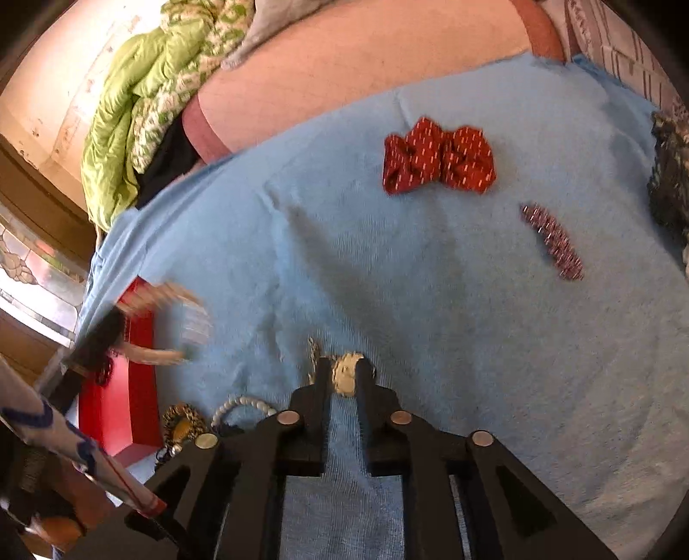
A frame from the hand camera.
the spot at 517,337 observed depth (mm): 116
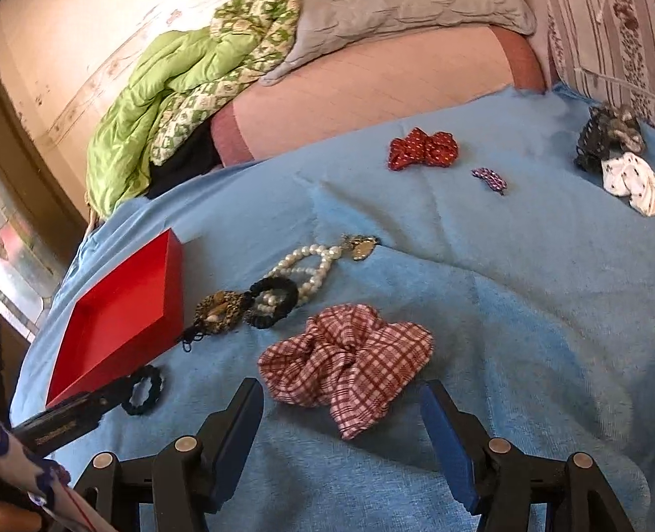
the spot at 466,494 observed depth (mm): 54
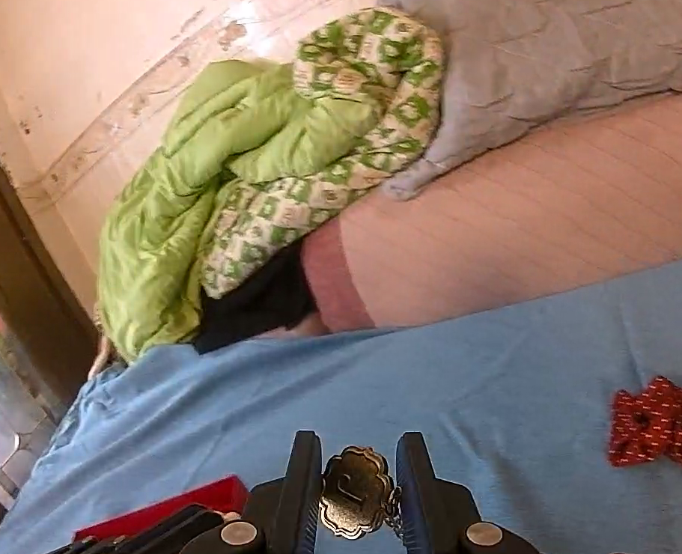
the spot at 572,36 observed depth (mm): 474
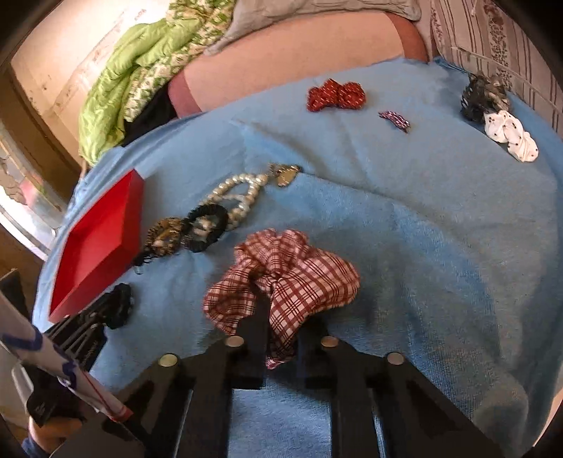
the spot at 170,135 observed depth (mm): 473
